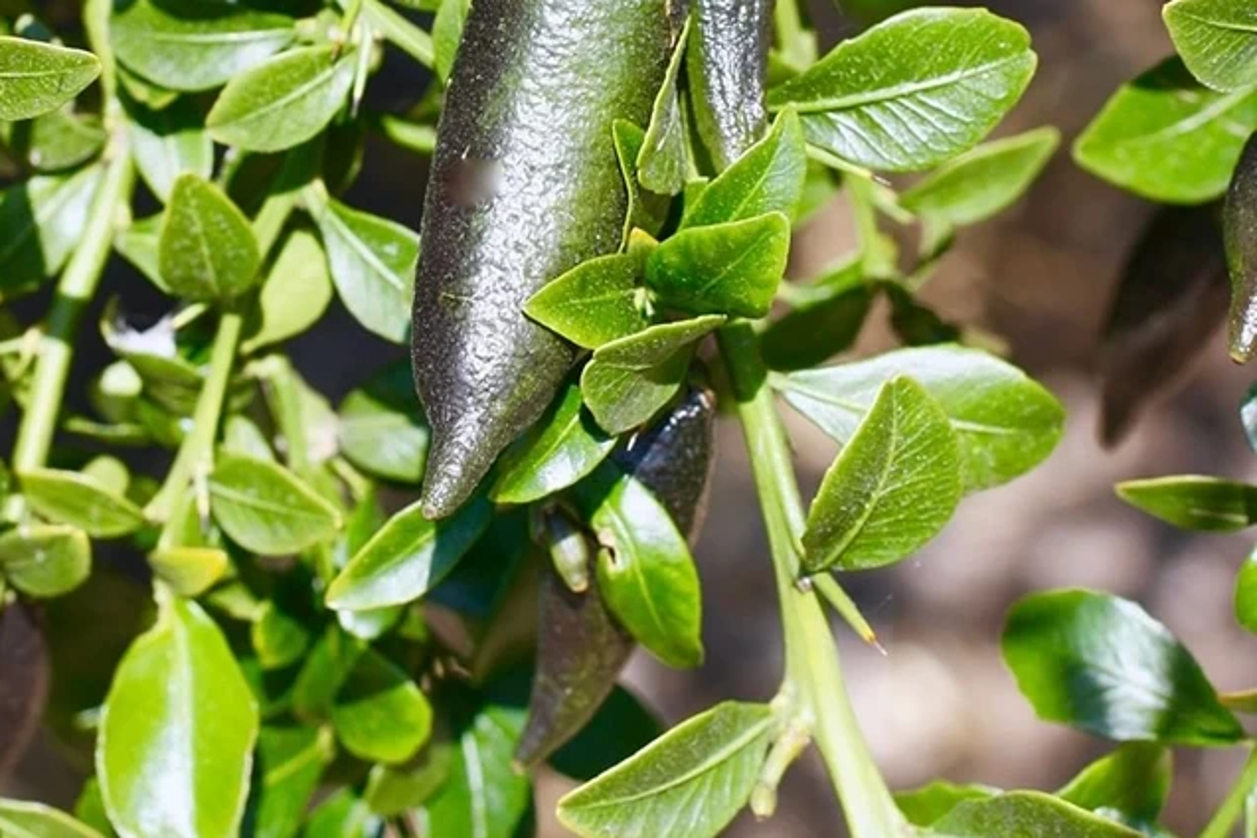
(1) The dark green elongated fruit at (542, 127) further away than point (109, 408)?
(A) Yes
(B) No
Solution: (B) No
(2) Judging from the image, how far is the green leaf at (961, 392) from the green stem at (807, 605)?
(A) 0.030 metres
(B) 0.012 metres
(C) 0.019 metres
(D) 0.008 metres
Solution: (A) 0.030 metres
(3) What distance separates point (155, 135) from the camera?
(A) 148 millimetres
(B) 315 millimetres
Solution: (B) 315 millimetres
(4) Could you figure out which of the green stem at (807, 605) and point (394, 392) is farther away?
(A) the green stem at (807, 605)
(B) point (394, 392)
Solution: (B) point (394, 392)
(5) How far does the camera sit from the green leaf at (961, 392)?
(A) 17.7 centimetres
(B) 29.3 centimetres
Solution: (B) 29.3 centimetres
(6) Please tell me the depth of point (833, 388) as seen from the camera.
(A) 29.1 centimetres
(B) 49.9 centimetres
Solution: (A) 29.1 centimetres
